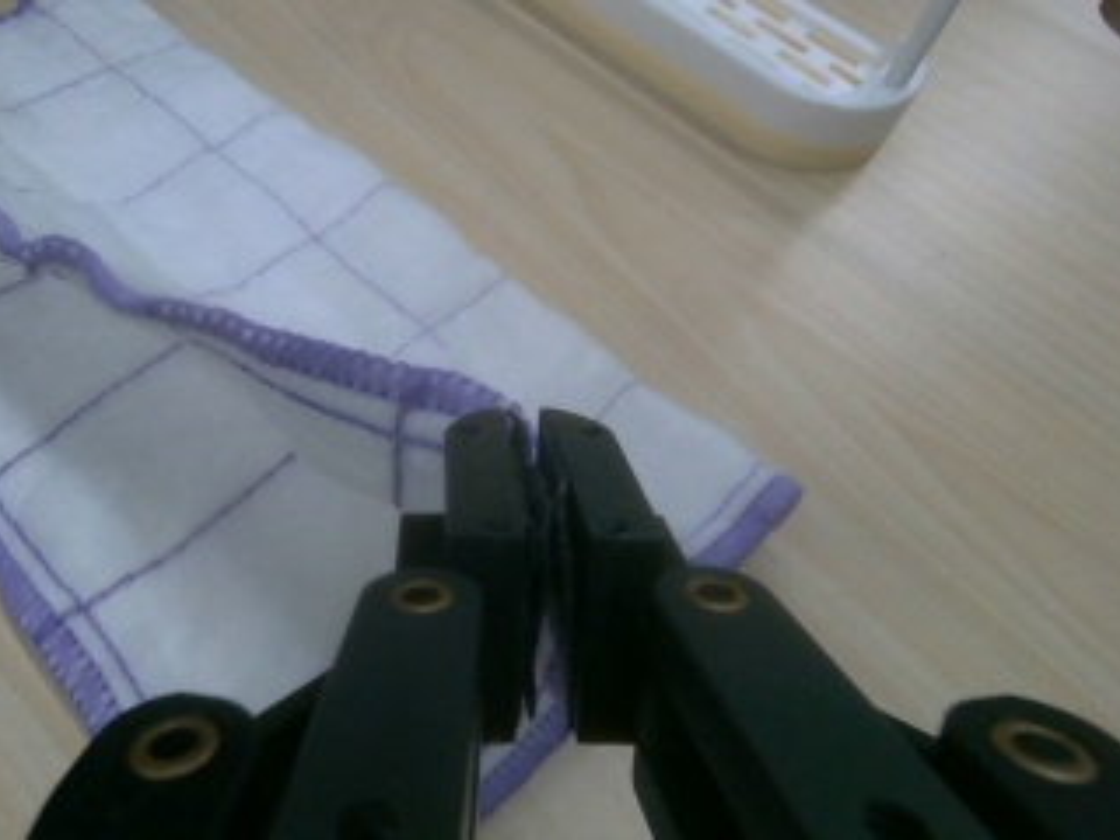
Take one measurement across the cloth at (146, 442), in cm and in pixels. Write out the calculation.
Actual size ≈ 15.7 cm
Edge pixels: (16, 615), (359, 159)
Size in pixels = √((359 - 16)² + (615 - 159)²) = 571 px
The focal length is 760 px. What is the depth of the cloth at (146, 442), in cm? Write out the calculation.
Depth = focal length · actual size / size in pixels = 760 · 15.7 / 571 = 20.9 cm
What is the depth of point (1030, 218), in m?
0.250
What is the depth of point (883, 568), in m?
0.183
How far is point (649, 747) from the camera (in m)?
0.071
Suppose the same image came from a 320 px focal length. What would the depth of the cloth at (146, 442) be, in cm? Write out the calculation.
Depth = focal length · actual size / size in pixels = 320 · 15.7 / 571 = 8.8 cm
